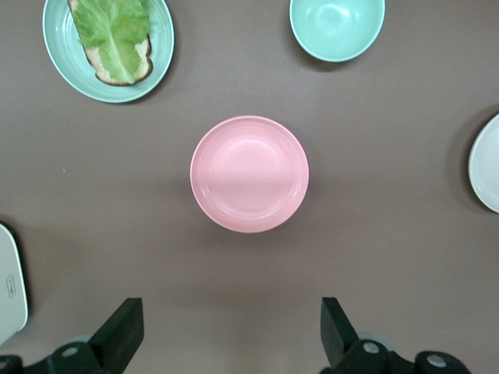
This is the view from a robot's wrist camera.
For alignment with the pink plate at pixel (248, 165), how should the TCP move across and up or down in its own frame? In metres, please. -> Right by 0.003 metres; up by 0.073 metres.
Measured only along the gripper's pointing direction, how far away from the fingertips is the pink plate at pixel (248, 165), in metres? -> 0.365 metres.
